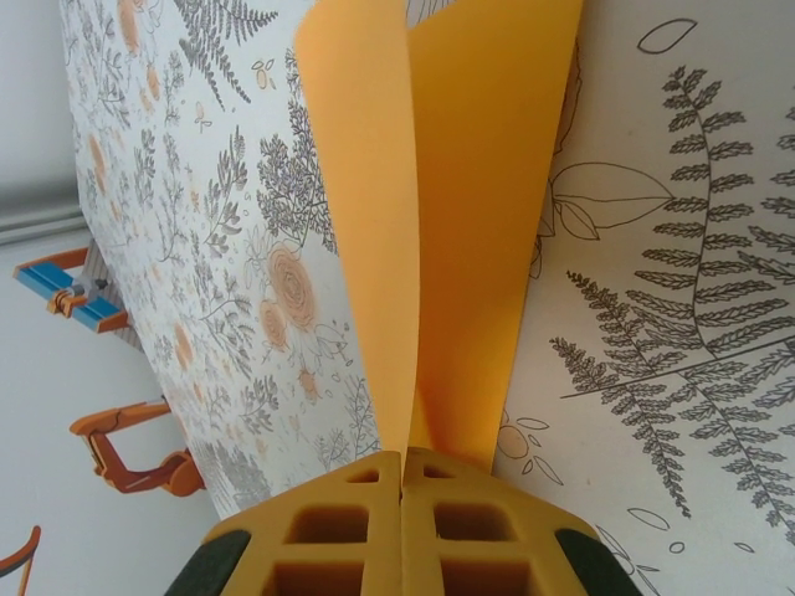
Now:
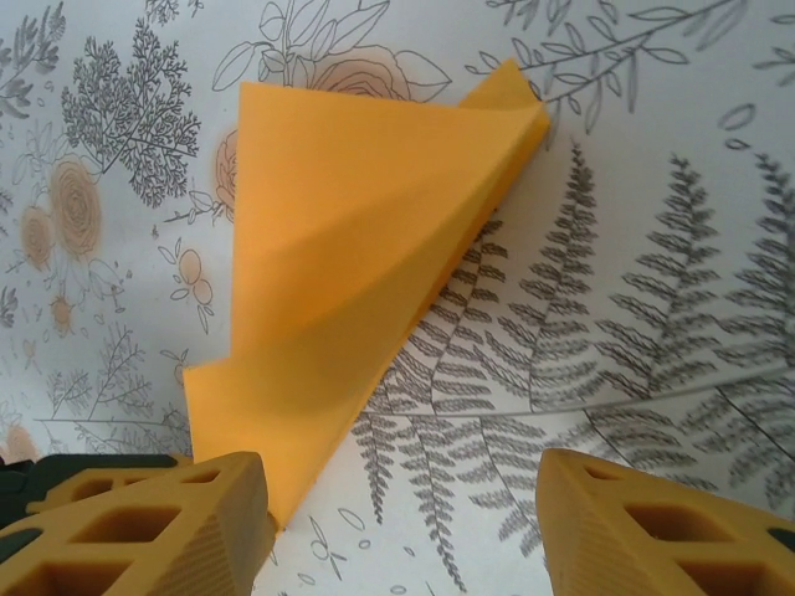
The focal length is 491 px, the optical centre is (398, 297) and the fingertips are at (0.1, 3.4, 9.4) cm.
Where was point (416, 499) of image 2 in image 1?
[731, 477]
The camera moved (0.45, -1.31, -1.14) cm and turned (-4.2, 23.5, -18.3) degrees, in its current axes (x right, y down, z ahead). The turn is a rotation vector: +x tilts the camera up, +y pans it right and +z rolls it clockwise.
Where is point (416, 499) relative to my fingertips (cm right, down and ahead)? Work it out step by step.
In image 1: (731, 477)
Lens distortion: small
With the camera's turn undone = (731, 477) rotated by (4.2, -23.5, 18.3) degrees = (436, 466)
Disparity in y = 466 - 499 = -33 px
Pixels from centre = 466 - 297 = 169 px
Depth = (focal length · move down - pixels from centre · move ahead) / disparity = (491 · (-1.31) - 169 · (-1.14)) / (-33) = (-643.21 - (-192.66)) / (-33) = -450.55 / (-33) = 13.7 cm
Right of the camera = (x - centre x) · depth / focal length = (416 - 398) · 13.7 / 491 = 0.5 cm
Down from the camera = (y - centre y) · depth / focal length = (499 - 297) · 13.7 / 491 = 5.6 cm
From the fingertips = (right, down, depth) - fingertips = (0.5, 5.6, 13.7) - (0.1, 3.4, 9.4) = (0.4, 2.2, 4.3) cm
If I closed now, would that point be between the fingertips? no
